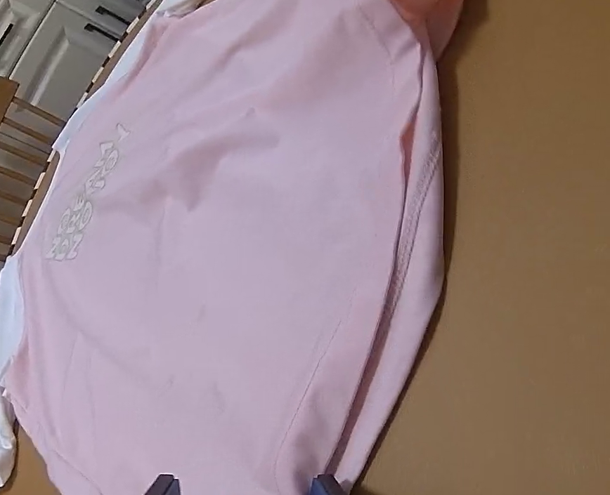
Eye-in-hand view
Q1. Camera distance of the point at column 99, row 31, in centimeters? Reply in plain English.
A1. The camera's distance to the point at column 99, row 31 comes out to 131.5 centimetres.

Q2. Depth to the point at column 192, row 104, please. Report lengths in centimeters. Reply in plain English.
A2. The distance between the lens and the point at column 192, row 104 is 34.8 centimetres.

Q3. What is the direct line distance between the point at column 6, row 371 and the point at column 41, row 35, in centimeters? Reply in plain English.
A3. The point at column 6, row 371 and the point at column 41, row 35 sit about 115.1 centimetres from each other.

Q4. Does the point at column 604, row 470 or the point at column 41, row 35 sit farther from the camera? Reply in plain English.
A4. Of the point at column 604, row 470 and the point at column 41, row 35, the one sitting further away is the point at column 41, row 35.

